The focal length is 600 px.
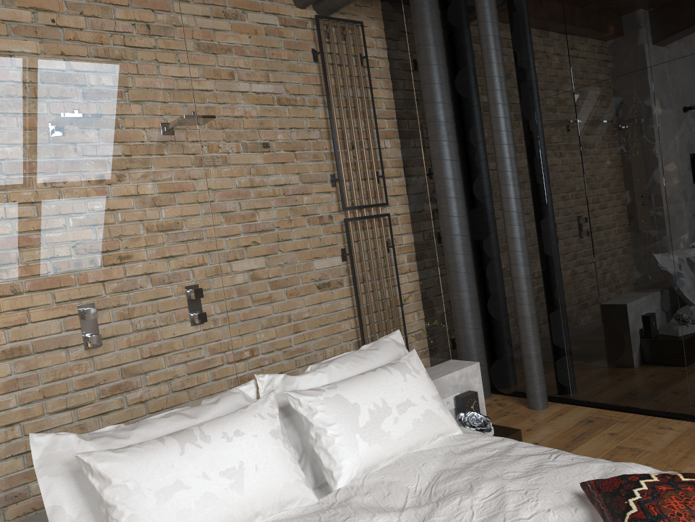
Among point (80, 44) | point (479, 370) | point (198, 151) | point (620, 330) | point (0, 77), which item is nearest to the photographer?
point (0, 77)

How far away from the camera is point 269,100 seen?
2.88 metres

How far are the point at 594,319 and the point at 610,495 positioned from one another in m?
2.30

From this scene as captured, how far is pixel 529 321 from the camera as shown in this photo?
12.9ft

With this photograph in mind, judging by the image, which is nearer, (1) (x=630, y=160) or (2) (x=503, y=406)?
(1) (x=630, y=160)

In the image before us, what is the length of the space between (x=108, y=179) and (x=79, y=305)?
19.8 inches

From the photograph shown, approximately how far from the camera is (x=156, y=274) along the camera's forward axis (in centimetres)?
248

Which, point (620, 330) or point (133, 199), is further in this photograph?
point (620, 330)

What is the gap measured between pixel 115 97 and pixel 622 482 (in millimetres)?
2255

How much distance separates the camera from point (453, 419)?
8.63ft

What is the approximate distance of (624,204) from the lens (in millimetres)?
3565

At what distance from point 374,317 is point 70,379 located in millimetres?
1532

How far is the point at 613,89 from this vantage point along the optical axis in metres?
3.52

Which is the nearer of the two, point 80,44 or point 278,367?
point 80,44

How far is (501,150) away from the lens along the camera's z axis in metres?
3.88

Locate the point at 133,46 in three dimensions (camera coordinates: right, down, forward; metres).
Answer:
(-0.88, -0.88, 2.47)

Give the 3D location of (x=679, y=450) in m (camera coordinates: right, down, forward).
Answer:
(1.68, 0.96, 3.05)

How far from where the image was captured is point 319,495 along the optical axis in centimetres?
229

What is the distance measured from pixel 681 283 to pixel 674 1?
152 cm

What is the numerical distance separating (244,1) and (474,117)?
80.4 inches

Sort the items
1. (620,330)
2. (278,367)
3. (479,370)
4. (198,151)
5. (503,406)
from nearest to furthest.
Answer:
(198,151) < (278,367) < (479,370) < (620,330) < (503,406)

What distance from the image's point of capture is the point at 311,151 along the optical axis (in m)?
3.02

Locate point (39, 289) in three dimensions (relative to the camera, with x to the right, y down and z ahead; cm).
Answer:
(-113, 11, 220)
